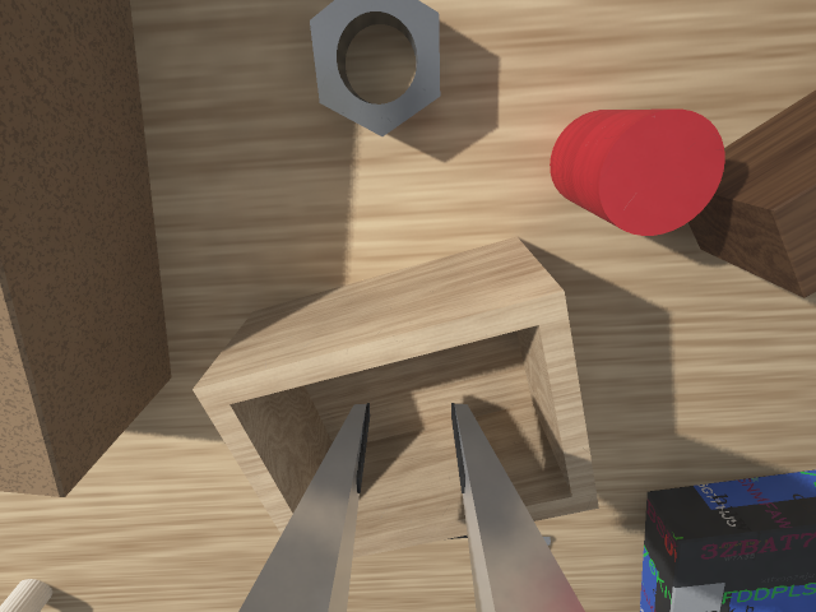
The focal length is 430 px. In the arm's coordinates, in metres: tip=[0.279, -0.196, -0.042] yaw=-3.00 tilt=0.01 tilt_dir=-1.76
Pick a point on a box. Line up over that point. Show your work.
Box: pixel (732, 546)
Where the gripper would land: (410, 354)
Error right in the image: about 0.129 m
Error up in the image: about -0.077 m
Image right, in the arm's axes = (cos(yaw), sin(yaw)) = (cos(-3.00), sin(-3.00)) = (-0.990, -0.141)
Image up, in the arm's axes = (-sin(yaw), cos(yaw)) = (0.141, -0.990)
Move = error right * image right + error up * image up = 0.129 * (-0.990, -0.141) + (-0.077) * (0.141, -0.990) = (-0.139, 0.058) m
New position = tip + move = (0.279, -0.196) + (-0.139, 0.058) = (0.140, -0.138) m
Length of the move = sqrt((-0.139)^2 + 0.058^2) = 0.151 m
Lined up before moving (within 0.02 m)? 0.151 >= 0.02, so no
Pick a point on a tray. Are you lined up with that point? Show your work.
Tray: pixel (411, 392)
Where the gripper would land: (410, 354)
Error right in the image: about 0.001 m
Error up in the image: about -0.017 m
Image right, in the arm's axes = (cos(yaw), sin(yaw)) = (cos(-3.00), sin(-3.00)) = (-0.990, -0.141)
Image up, in the arm's axes = (-sin(yaw), cos(yaw)) = (0.141, -0.990)
Move = error right * image right + error up * image up = 0.001 * (-0.990, -0.141) + (-0.017) * (0.141, -0.990) = (-0.003, 0.017) m
New position = tip + move = (0.279, -0.196) + (-0.003, 0.017) = (0.276, -0.179) m
Length of the move = sqrt((-0.003)^2 + 0.017^2) = 0.017 m
Lined up (within 0.02 m)? 0.017 < 0.02, so yes
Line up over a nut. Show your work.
Nut: pixel (337, 42)
Where the gripper would land: (410, 354)
Error right in the image: about -0.018 m
Error up in the image: about 0.100 m
Image right, in the arm's axes = (cos(yaw), sin(yaw)) = (cos(-3.00), sin(-3.00)) = (-0.990, -0.141)
Image up, in the arm's axes = (-sin(yaw), cos(yaw)) = (0.141, -0.990)
Move = error right * image right + error up * image up = -0.018 * (-0.990, -0.141) + 0.100 * (0.141, -0.990) = (0.032, -0.096) m
New position = tip + move = (0.279, -0.196) + (0.032, -0.096) = (0.311, -0.292) m
Length of the move = sqrt(0.032^2 + (-0.096)^2) = 0.101 m
Lined up before moving (within 0.02 m)? 0.101 >= 0.02, so no
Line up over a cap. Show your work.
Cap: pixel (27, 597)
Where the gripper would land: (410, 354)
Error right in the image: about -0.192 m
Error up in the image: about -0.136 m
Image right, in the arm's axes = (cos(yaw), sin(yaw)) = (cos(-3.00), sin(-3.00)) = (-0.990, -0.141)
Image up, in the arm's axes = (-sin(yaw), cos(yaw)) = (0.141, -0.990)
Move = error right * image right + error up * image up = -0.192 * (-0.990, -0.141) + (-0.136) * (0.141, -0.990) = (0.171, 0.162) m
New position = tip + move = (0.279, -0.196) + (0.171, 0.162) = (0.450, -0.034) m
Length of the move = sqrt(0.171^2 + 0.162^2) = 0.236 m
Lined up before moving (within 0.02 m)? 0.236 >= 0.02, so no
